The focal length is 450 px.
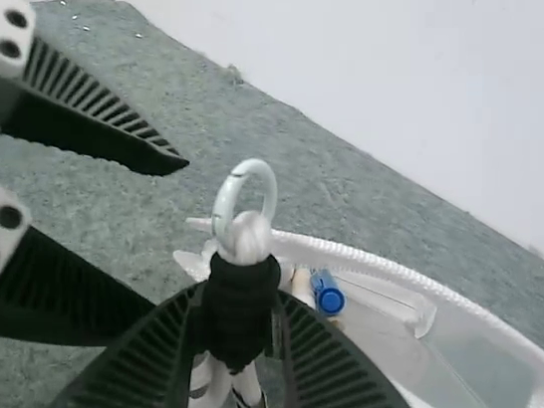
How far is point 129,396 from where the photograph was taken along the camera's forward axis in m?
0.083

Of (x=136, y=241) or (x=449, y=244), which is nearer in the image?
(x=136, y=241)

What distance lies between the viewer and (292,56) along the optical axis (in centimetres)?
53.1

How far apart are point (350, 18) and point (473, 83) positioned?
14.2 centimetres

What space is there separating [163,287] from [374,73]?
32.6 cm

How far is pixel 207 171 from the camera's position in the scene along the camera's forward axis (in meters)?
0.422

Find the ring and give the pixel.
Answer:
(244, 196)

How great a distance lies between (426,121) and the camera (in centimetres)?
47.4

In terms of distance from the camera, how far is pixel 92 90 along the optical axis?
5.82 inches

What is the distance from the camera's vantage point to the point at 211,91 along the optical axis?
54.4cm

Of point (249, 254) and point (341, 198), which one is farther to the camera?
point (341, 198)

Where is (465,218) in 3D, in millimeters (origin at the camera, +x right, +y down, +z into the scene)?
(208, 16, 486)

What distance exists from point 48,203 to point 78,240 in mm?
46

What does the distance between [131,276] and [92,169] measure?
0.406 feet

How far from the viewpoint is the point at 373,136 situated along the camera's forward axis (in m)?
0.514

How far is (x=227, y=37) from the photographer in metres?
0.569

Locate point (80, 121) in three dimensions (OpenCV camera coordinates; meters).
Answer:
(-0.060, -0.026, 0.141)

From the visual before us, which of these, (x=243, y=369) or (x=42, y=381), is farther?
(x=42, y=381)
